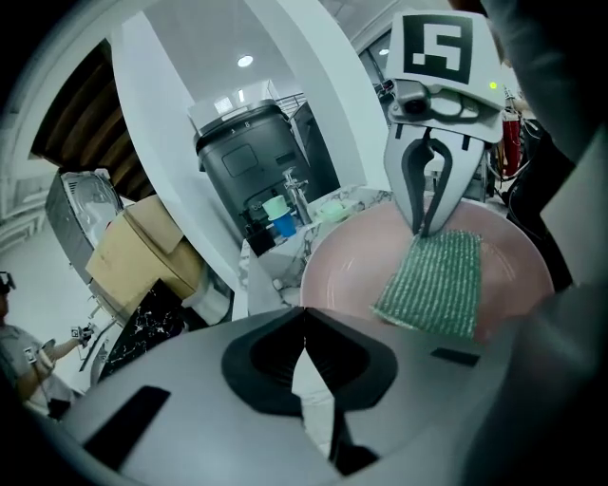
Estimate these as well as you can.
- Is the distance from the camera to point (x=230, y=231) greater than the distance to point (x=215, y=155)? (yes/no)
- Yes
- Estimate how far from the lens point (x=279, y=134) is. In inches, please.
- ~26.0 inches
- Is point (x=371, y=124) further away from the camera than point (x=318, y=190)? (yes/no)
- No
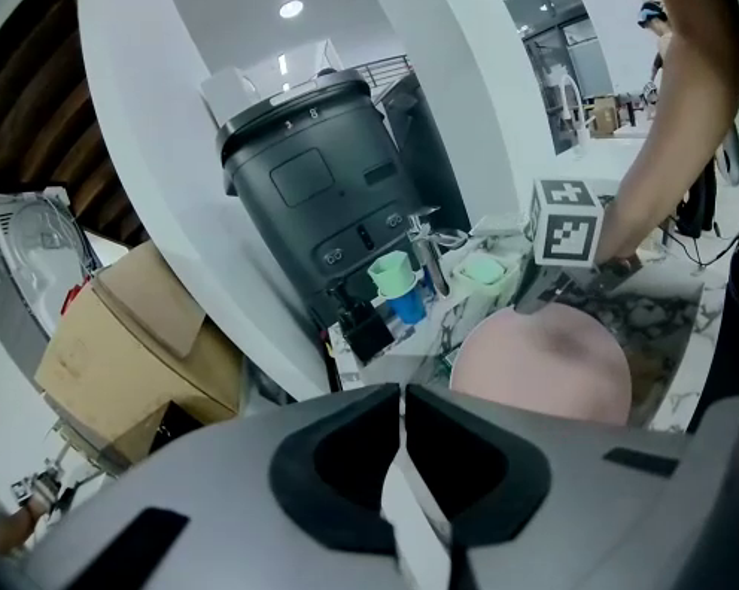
- Is the distance from the camera to point (x=400, y=371) greater than the distance to point (x=496, y=178)? (yes/no)
- No
- Estimate how far from the lens point (x=353, y=246) is. In inches, please.
- ~28.1 inches
- Is point (x=254, y=386) further away from the camera than point (x=513, y=310)? (yes/no)
- Yes
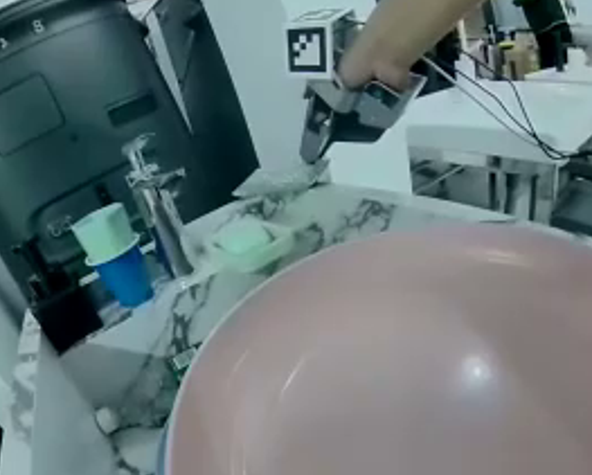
- Is the distance from the camera to point (x=140, y=82) greater than the distance to point (x=386, y=52)? (yes/no)
- Yes
- Estimate how far from the lens point (x=183, y=275) is. In inches, please.
- ~16.7 inches
- Is point (x=392, y=55) further away from the camera than point (x=363, y=266)? (yes/no)
- Yes
